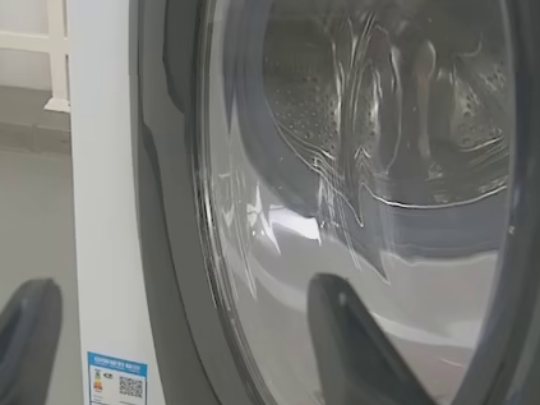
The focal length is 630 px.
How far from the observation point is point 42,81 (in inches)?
52.87

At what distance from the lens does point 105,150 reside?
50.7 cm

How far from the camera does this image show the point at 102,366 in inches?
24.27

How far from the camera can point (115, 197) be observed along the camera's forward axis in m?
0.525
